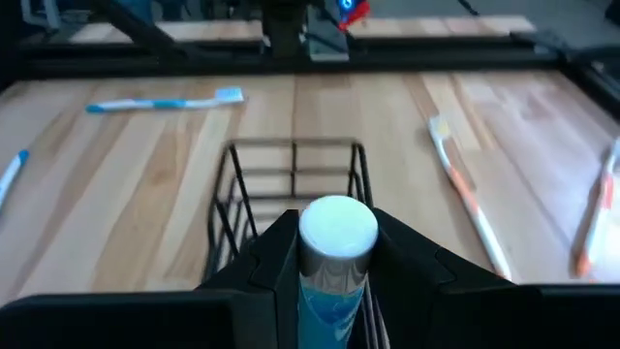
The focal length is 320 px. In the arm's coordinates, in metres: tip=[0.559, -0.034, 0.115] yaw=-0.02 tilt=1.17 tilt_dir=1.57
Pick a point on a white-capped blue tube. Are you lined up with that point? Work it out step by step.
White-capped blue tube: pixel (334, 253)
Spot straight below the gripper: (338, 224)
Gap right in the picture ≈ -0.002 m
Gap up in the picture ≈ -0.015 m
Picture right, in the arm's axes = (cos(yaw), sin(yaw)) = (cos(-0.02), sin(-0.02)) = (1.000, -0.020)
Picture up, in the arm's axes = (-sin(yaw), cos(yaw)) = (0.020, 1.000)
Move = gap right · picture right + gap up · picture up = -0.002 · (1.000, -0.020) + (-0.015) · (0.020, 1.000) = (-0.002, -0.015) m
Goal = tip + move = (0.559, -0.034) + (-0.002, -0.015) = (0.557, -0.049) m
Distance to move = √((-0.002)² + (-0.015)²) = 0.015 m
Lined up (within 0.02 m)? 0.015 < 0.02, so yes
